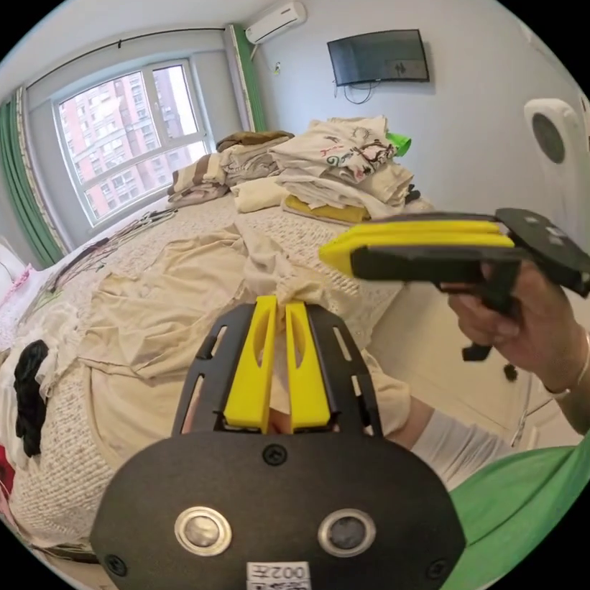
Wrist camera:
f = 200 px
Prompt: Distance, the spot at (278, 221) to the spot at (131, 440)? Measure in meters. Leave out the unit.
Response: 0.598

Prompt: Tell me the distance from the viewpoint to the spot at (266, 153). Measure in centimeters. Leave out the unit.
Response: 82.4

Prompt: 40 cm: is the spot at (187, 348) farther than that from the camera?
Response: No.

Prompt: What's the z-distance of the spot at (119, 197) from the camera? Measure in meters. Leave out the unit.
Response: 1.640

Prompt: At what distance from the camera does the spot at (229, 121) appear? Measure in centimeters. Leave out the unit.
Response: 199.3

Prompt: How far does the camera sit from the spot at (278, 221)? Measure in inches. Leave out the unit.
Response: 22.2

